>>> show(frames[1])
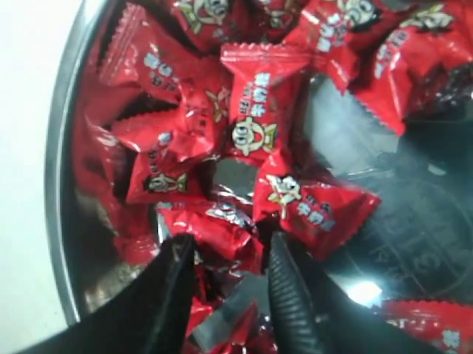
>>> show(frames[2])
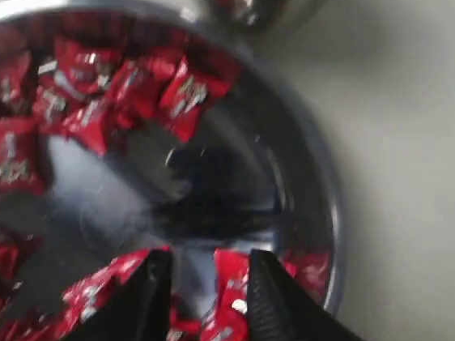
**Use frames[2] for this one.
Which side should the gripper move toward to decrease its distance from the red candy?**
Left.

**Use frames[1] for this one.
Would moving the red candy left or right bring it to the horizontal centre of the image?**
Left.

